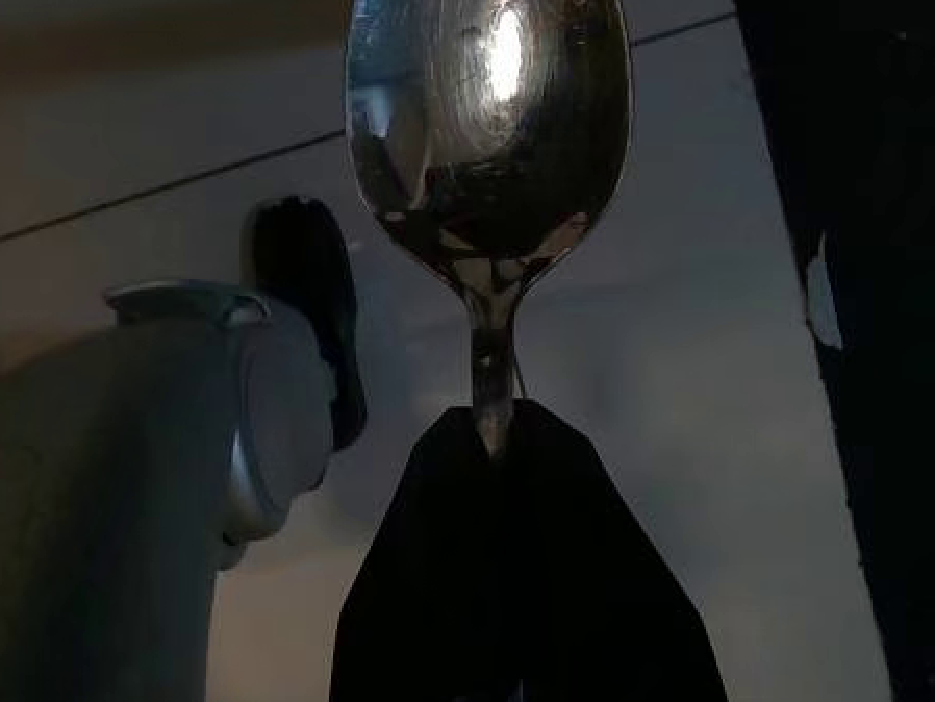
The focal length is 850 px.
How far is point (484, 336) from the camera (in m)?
0.112
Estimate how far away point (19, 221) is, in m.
0.649
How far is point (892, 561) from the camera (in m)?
0.637
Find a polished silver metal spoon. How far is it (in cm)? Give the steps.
Location: (488, 65)
Edge pixels: (350, 151), (625, 151)
Apparent size = 625 - 350 = 275 px
Actual size ≈ 3.6 cm
Distance = focal length · actual size / apparent size = 850 · 3.6 / 275 = 11.1 cm
